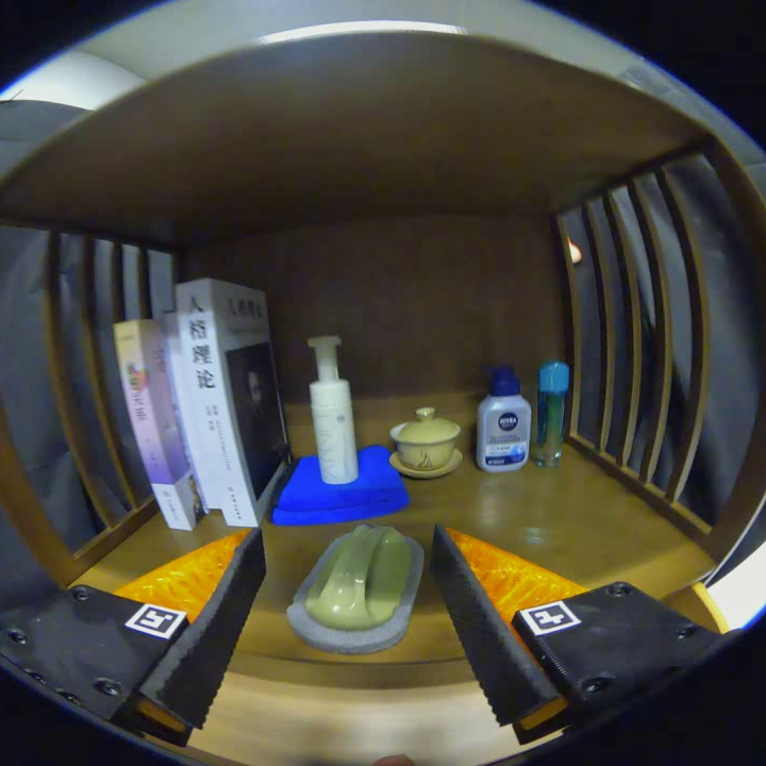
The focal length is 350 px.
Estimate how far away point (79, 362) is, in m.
0.26
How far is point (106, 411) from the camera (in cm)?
28.5
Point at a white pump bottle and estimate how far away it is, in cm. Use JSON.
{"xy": [332, 411], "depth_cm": 35.2}
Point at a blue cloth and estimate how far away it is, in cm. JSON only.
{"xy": [314, 501], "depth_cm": 31.9}
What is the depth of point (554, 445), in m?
0.36
